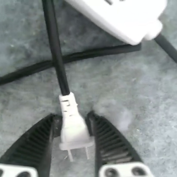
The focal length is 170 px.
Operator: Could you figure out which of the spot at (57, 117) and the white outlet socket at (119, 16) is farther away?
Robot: the spot at (57, 117)
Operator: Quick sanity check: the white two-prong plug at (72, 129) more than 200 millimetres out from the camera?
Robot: no
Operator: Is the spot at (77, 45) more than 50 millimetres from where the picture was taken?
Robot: yes
